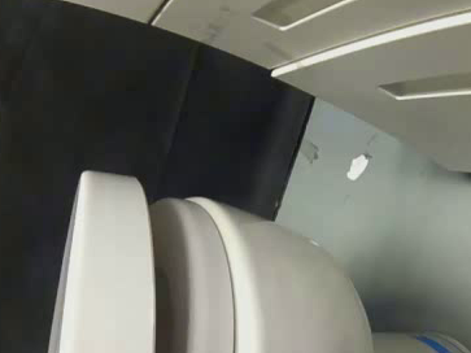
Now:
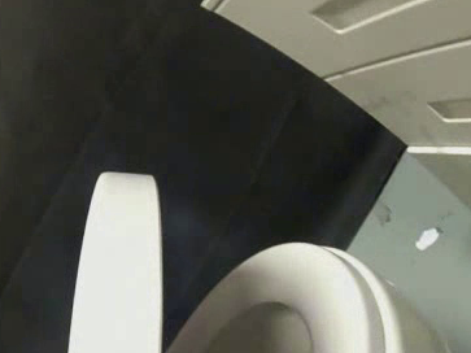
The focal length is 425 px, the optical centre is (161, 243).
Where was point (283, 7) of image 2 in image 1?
out of view
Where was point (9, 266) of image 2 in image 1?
out of view
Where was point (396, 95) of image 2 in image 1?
[219, 16]
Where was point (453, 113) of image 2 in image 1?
[289, 17]
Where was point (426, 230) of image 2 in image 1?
[354, 158]
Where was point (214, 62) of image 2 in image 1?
[96, 42]
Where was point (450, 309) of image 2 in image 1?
[398, 238]
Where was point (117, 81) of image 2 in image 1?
[4, 81]
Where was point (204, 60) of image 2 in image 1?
[85, 41]
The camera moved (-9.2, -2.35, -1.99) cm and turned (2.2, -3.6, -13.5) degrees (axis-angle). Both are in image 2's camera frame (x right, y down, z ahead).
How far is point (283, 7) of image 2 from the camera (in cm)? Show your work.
Same point in image 1: out of view, so can't triangulate
Estimated depth ≈ 25.9 cm
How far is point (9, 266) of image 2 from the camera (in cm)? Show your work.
Same point in image 1: out of view, so can't triangulate
Estimated depth ≈ 94.3 cm
